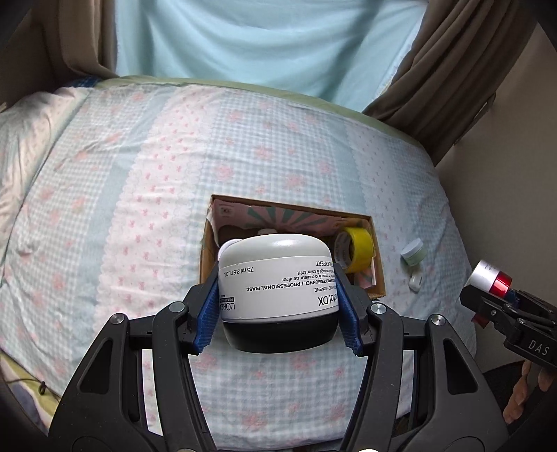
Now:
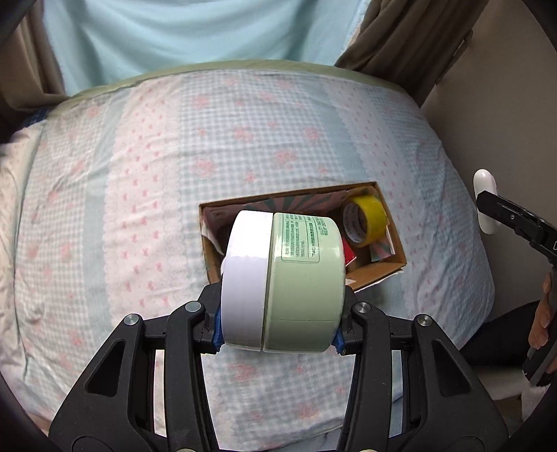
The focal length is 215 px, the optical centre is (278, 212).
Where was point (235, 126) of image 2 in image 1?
[259, 144]
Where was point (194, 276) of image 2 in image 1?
[187, 259]
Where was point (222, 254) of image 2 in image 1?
[218, 247]
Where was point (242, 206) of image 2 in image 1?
[247, 207]
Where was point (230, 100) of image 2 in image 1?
[260, 121]
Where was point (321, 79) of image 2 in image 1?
[345, 121]
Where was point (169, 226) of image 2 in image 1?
[179, 211]
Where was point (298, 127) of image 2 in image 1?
[314, 158]
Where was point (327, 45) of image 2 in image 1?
[360, 91]
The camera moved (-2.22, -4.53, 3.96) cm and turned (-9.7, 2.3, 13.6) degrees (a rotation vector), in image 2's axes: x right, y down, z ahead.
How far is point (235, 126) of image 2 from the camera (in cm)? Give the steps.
Same point in image 1: (259, 144)
Lens distortion: too large to triangulate
Depth ≈ 46.7 cm
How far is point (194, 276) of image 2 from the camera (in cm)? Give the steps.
Same point in image 1: (187, 259)
Lens distortion: too large to triangulate
Depth ≈ 34.0 cm
